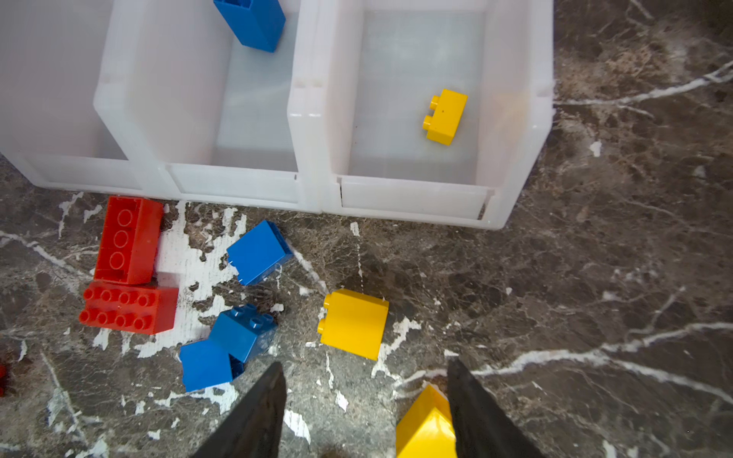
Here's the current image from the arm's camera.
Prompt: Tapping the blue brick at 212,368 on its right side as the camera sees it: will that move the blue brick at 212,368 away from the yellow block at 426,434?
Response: Yes.

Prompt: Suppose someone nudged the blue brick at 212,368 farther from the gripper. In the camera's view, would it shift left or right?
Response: Left.

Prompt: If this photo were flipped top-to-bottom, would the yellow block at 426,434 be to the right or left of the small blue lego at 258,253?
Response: Right.

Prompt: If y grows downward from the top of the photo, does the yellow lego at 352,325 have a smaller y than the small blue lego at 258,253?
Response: No.

